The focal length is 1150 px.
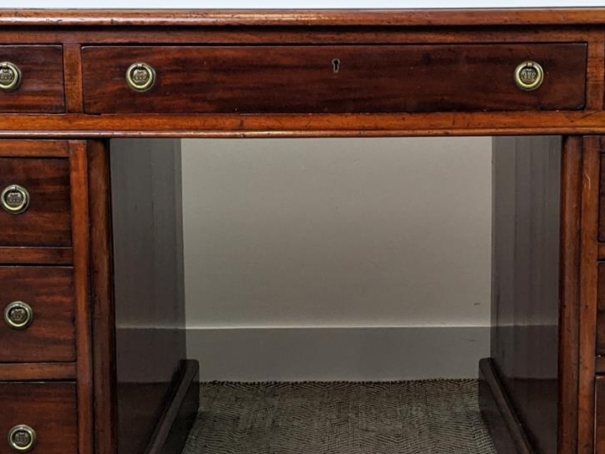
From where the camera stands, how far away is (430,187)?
109 inches

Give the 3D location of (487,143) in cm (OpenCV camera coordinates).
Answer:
(45, -20, 277)

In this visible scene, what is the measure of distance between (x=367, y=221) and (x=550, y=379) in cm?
101

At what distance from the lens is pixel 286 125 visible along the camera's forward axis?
1.68m

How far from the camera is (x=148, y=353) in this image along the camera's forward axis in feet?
6.77

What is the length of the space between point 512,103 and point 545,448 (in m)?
0.59

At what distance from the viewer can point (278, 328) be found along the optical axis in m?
2.81

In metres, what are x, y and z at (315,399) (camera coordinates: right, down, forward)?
(0.03, 0.40, 2.69)

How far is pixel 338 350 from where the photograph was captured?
281 cm

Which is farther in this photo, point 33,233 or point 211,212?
point 211,212

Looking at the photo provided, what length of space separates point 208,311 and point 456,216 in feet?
2.12

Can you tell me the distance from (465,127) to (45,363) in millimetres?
718

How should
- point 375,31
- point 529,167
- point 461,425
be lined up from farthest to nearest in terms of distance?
point 461,425 > point 529,167 > point 375,31

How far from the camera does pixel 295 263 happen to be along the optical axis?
279cm

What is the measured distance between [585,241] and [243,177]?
48.1 inches

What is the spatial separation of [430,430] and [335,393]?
0.33 m

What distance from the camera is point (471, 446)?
7.76 feet

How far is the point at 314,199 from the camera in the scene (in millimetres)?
2776

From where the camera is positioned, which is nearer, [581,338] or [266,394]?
[581,338]

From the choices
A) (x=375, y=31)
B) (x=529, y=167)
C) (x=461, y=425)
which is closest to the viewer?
(x=375, y=31)

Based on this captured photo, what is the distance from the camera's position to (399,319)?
2808 millimetres

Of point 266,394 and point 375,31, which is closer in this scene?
point 375,31

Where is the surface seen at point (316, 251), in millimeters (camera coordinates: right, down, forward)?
(35, 59, 2786)
